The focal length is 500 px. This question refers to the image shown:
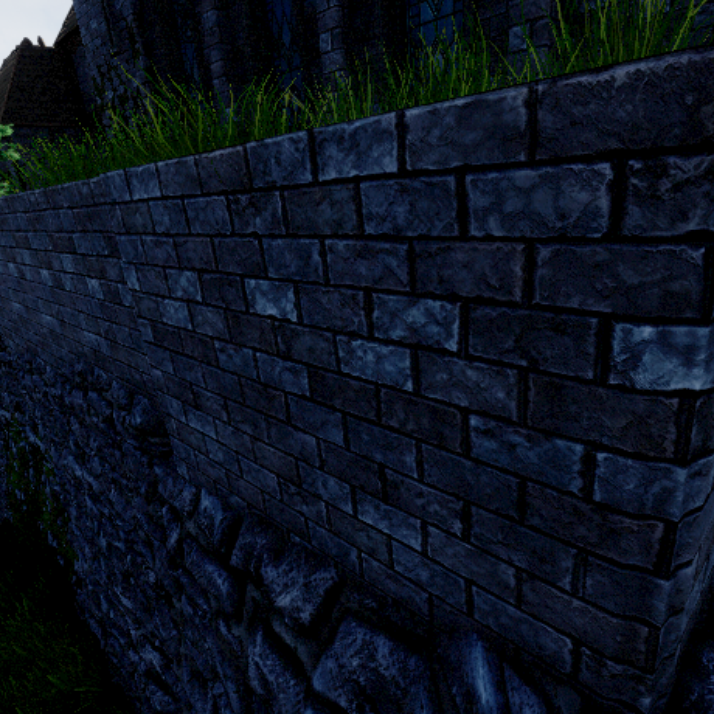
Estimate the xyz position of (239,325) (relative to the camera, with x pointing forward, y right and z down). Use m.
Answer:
(2.62, -0.60, -0.16)

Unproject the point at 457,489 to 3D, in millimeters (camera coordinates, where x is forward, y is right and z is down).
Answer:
(1806, 376, 496)

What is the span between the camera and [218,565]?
350 cm

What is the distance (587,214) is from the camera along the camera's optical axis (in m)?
1.21

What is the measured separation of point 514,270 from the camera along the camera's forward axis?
54.9 inches

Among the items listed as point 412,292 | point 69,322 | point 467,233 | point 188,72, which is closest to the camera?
point 467,233

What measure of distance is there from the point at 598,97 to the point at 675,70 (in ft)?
0.51

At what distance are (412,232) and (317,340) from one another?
0.73 meters

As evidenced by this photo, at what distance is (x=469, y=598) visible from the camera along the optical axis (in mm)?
1929

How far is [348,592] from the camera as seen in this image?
2536 mm

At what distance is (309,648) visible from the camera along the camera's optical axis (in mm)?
2697

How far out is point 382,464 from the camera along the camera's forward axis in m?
2.09

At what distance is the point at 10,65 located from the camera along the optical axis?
22.1 m

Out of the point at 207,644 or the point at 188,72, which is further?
the point at 188,72

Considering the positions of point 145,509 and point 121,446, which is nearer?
point 145,509

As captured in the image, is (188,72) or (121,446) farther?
(188,72)

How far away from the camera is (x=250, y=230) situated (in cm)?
229

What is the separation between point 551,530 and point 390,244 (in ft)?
3.55

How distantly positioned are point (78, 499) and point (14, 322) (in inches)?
115

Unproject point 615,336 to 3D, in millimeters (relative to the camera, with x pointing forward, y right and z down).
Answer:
(1237, 662, -52)

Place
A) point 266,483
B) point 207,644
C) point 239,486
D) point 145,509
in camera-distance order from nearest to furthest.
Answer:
point 266,483
point 239,486
point 207,644
point 145,509

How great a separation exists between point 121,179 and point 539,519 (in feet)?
9.81

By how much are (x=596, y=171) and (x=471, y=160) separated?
36 cm
